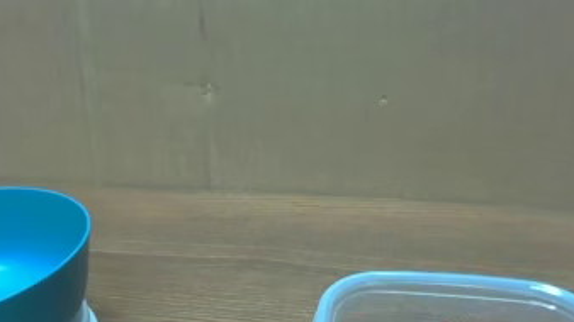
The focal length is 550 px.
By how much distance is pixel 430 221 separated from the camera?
22.43 inches

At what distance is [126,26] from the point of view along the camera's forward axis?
23.70 inches

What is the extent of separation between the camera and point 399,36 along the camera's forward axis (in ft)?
1.867

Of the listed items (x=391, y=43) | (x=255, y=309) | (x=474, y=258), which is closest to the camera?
(x=255, y=309)

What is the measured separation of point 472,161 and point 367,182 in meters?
0.113

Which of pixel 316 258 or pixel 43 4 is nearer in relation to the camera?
pixel 316 258

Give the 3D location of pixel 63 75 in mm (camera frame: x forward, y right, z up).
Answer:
(630, -257, 98)

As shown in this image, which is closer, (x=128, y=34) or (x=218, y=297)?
(x=218, y=297)

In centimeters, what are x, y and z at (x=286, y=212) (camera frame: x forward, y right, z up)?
(59.2, -0.2, -5.6)

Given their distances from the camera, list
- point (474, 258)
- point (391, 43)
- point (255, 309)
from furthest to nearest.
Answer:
point (391, 43) → point (474, 258) → point (255, 309)

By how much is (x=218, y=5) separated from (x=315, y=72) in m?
0.122

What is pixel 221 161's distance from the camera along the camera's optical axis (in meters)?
0.638

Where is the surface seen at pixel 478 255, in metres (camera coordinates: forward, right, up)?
(0.506, 0.174, -0.087)

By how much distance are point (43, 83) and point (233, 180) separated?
24.9cm

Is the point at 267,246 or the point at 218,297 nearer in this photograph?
the point at 218,297

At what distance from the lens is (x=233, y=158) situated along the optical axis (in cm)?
63.6

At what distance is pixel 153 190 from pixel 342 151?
0.226 m

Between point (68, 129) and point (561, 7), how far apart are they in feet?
1.773

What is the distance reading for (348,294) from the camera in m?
0.327

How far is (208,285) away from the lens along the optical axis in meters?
0.458

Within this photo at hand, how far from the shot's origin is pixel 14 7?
612mm

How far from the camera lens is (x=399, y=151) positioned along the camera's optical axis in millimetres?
607

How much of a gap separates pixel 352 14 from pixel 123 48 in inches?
9.85
